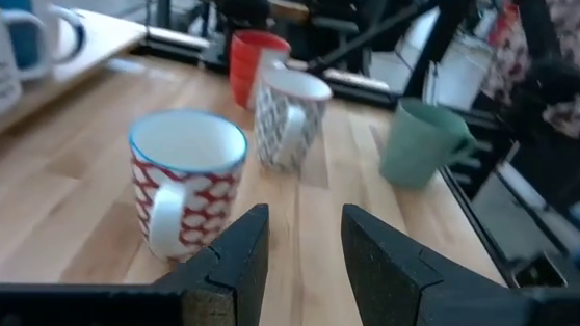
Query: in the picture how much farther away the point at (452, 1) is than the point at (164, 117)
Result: 313mm
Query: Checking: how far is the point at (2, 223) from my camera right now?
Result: 263mm
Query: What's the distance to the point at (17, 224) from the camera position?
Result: 266mm
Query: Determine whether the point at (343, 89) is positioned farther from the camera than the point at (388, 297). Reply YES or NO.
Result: YES
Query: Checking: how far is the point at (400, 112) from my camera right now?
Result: 425mm
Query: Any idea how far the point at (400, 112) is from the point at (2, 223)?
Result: 421mm
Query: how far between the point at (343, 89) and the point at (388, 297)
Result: 631mm
